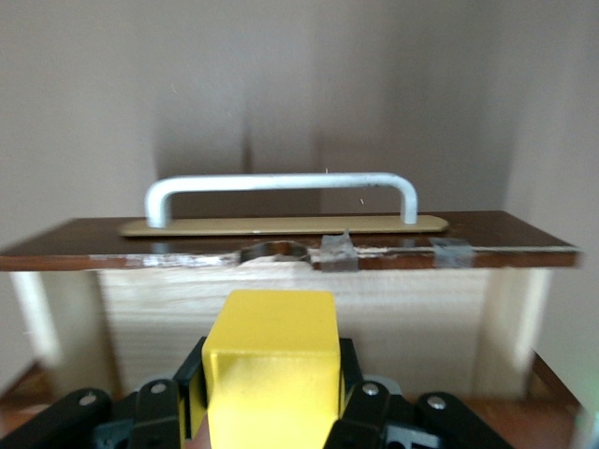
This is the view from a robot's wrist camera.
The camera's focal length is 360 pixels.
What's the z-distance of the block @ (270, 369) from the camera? 12.8 cm
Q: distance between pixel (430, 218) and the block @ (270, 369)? 14.1 cm
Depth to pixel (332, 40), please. 32.8 cm
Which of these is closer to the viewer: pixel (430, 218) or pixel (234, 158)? pixel (430, 218)
